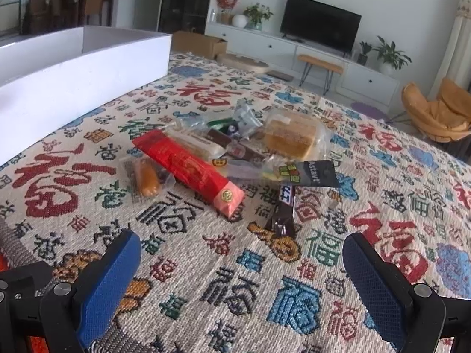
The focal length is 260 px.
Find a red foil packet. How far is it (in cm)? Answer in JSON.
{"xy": [198, 175], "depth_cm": 26.7}
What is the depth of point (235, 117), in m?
0.39
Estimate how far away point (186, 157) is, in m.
0.27
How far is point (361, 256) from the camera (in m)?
0.09
